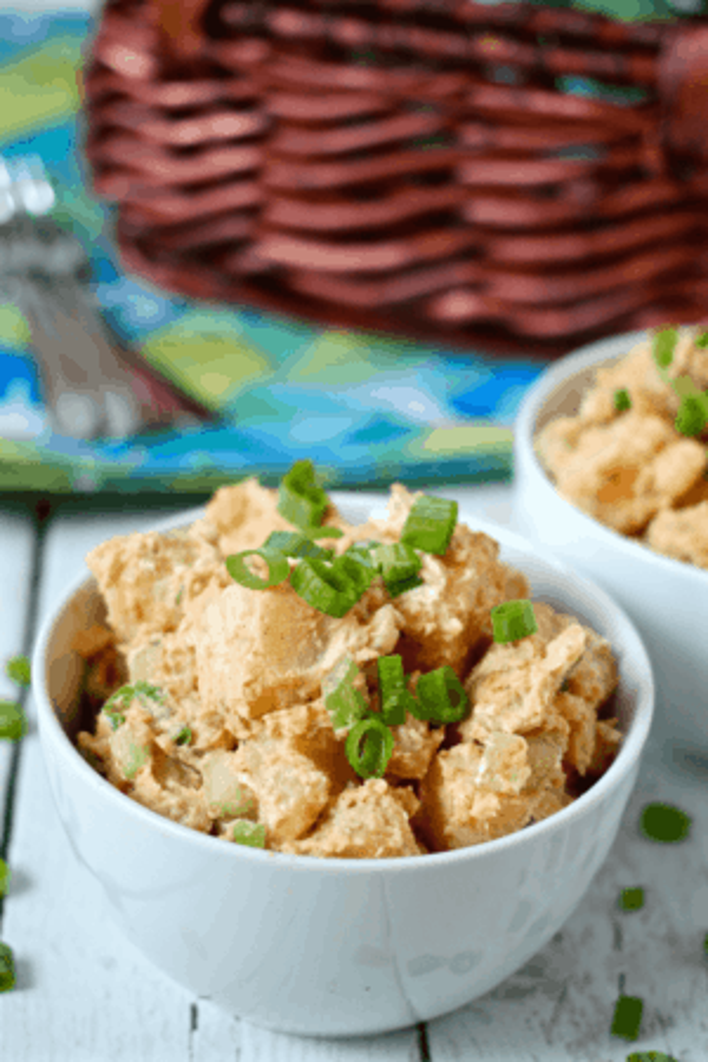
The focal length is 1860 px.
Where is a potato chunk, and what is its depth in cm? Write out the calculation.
Location: (279, 650)
Opposite edges: (199, 669), (395, 621)
Span in the image = sqrt((395 - 199)^2 + (669 - 621)^2) = 202 px
True span ≈ 4.0 cm
Depth = focal length * true span / span in the image = 1860 * 4.0 / 202 = 36.8 cm
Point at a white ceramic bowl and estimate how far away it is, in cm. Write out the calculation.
Location: (341, 907)
Opposite edges: (100, 879), (610, 846)
Span in the image = sqrt((610 - 100)^2 + (879 - 846)^2) = 511 px
True span ≈ 9.8 cm
Depth = focal length * true span / span in the image = 1860 * 9.8 / 511 = 35.7 cm
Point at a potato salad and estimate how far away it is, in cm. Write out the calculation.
Location: (341, 678)
Opposite edges: (81, 640), (614, 720)
Span in the image = sqrt((614 - 81)^2 + (720 - 640)^2) = 539 px
True span ≈ 10.7 cm
Depth = focal length * true span / span in the image = 1860 * 10.7 / 539 = 36.9 cm
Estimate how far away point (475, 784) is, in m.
0.35
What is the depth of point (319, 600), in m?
0.37
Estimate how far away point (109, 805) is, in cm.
35.2
